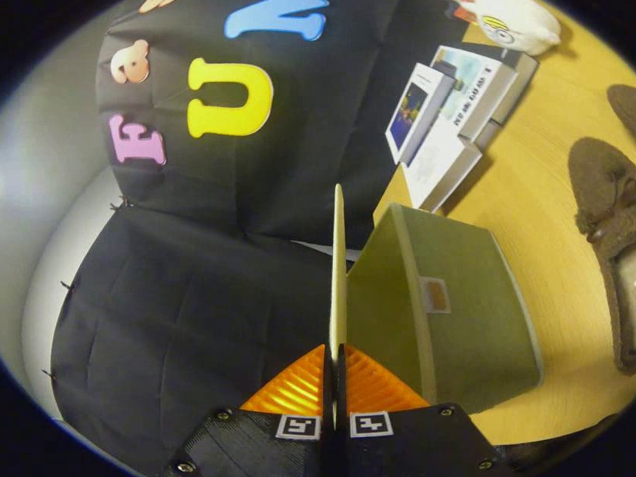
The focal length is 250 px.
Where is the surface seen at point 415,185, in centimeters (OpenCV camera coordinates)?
(17.9, -11.3, 43.3)

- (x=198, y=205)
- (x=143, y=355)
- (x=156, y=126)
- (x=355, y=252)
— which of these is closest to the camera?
(x=143, y=355)

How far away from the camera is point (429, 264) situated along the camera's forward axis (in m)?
0.226

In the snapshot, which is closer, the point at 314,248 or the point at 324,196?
the point at 324,196

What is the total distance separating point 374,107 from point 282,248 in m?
0.751

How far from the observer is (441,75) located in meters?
0.302

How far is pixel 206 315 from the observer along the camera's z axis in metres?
0.815

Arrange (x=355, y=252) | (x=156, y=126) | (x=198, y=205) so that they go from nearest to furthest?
(x=156, y=126) → (x=198, y=205) → (x=355, y=252)

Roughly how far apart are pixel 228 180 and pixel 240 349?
2.356 feet

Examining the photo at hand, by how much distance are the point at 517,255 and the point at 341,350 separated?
278 millimetres

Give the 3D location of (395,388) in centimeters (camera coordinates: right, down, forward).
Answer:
(3.2, 7.3, 8.5)

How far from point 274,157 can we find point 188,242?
561 mm

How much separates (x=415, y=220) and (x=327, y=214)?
76.2 centimetres

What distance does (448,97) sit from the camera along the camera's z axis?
32.5cm

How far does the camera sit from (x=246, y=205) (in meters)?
1.019

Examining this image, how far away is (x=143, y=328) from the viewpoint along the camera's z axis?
0.698m

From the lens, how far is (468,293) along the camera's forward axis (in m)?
0.209

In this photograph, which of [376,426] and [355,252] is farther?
[355,252]

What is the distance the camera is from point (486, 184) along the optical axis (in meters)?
0.323

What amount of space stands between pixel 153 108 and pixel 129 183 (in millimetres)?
483

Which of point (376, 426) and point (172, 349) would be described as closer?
point (376, 426)

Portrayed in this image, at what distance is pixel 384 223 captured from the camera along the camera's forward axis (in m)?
0.311

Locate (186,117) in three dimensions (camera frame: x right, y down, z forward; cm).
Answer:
(-46.7, -48.8, 70.1)
